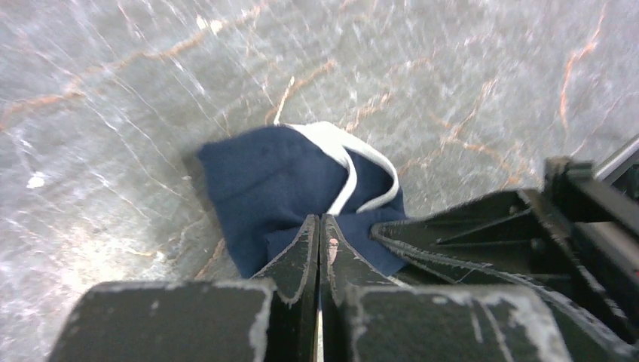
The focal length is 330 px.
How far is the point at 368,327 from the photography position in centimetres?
3.1

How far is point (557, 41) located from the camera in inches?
12.58

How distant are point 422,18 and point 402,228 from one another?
16.1 centimetres

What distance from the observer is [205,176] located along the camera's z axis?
16.4cm

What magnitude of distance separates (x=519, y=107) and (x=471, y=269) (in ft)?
0.699

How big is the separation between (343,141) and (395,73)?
0.226ft

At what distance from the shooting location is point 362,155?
0.202 m

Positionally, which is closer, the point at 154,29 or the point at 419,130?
the point at 154,29

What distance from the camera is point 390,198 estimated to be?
0.669 feet

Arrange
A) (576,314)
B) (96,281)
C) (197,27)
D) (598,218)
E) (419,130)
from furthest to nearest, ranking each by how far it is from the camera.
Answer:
(419,130) → (197,27) → (96,281) → (598,218) → (576,314)

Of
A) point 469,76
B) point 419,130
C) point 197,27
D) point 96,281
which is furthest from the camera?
point 469,76

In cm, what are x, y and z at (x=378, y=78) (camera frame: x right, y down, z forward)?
(3.6, -7.0, 21.8)

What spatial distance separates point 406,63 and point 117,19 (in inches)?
6.87

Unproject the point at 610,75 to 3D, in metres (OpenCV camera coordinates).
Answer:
(0.321, -0.119, 0.363)

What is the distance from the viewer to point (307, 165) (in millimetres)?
175

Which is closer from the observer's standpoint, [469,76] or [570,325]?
[570,325]

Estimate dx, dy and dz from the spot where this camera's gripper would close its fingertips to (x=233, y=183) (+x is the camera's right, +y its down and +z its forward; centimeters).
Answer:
(-4.3, -1.8, 1.0)

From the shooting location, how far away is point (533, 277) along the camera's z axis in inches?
4.69

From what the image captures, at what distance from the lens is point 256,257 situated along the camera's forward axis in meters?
0.160

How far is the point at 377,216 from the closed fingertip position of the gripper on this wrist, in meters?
0.056

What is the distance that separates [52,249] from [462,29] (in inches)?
11.69

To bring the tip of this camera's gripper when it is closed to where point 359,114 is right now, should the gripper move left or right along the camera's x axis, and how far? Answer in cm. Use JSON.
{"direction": "right", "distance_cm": 2.5}

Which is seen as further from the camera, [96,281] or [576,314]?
[96,281]

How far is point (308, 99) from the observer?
0.637 feet

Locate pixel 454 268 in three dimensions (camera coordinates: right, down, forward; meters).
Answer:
(0.056, 0.037, 0.141)

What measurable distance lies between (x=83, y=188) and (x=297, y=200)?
97 millimetres

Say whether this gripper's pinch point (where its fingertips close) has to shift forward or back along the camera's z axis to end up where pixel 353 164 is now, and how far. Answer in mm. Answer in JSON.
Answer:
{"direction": "forward", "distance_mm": 48}
